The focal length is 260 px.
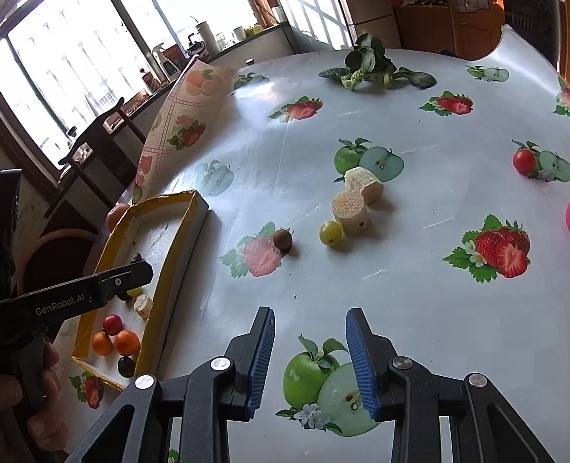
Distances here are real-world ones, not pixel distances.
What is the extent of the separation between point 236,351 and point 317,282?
0.167 m

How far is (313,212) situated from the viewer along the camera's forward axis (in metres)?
0.306

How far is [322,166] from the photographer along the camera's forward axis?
34.1 cm

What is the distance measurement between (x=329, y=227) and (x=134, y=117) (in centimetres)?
136.6

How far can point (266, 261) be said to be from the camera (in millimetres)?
290

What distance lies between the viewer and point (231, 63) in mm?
1353

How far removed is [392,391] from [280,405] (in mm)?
154

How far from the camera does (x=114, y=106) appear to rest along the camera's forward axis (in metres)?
1.011

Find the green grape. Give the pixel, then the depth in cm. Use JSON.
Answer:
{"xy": [331, 232], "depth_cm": 25.7}

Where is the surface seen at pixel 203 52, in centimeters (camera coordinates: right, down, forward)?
(-51.4, -108.7, 124.5)

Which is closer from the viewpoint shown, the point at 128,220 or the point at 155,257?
the point at 155,257

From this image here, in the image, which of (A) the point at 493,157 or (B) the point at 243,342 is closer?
(B) the point at 243,342

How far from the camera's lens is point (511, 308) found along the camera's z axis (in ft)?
0.473

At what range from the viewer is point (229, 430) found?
17.8cm

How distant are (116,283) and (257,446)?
6.72 inches

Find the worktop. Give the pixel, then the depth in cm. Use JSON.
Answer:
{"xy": [427, 295], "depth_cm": 19.0}

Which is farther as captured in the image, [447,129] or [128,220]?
[128,220]

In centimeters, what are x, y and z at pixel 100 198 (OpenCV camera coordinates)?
(-96.0, -18.6, 109.6)

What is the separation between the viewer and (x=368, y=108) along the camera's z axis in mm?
369
